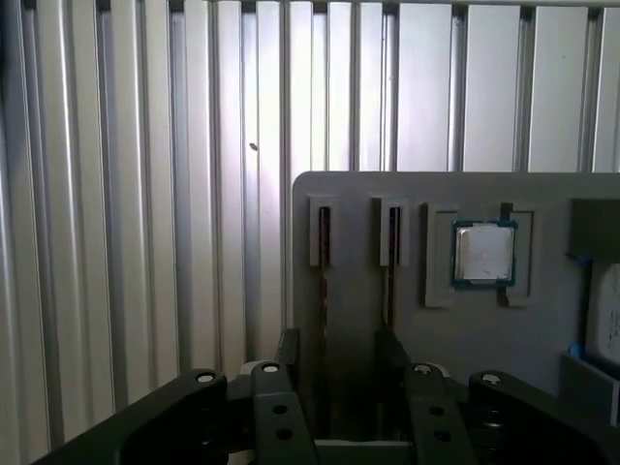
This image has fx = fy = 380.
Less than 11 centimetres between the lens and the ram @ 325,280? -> no
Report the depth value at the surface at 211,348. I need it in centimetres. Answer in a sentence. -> The surface at 211,348 lies at roughly 22.9 centimetres from the camera.
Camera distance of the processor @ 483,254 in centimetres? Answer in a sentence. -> The camera sees the processor @ 483,254 at a depth of 20.8 centimetres.
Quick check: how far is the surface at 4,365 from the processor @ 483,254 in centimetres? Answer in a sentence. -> The distance separating the surface at 4,365 and the processor @ 483,254 is roughly 28.6 centimetres.
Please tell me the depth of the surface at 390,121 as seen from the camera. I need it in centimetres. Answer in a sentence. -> Relative to the camera, the surface at 390,121 sits at a depth of 21.8 centimetres.
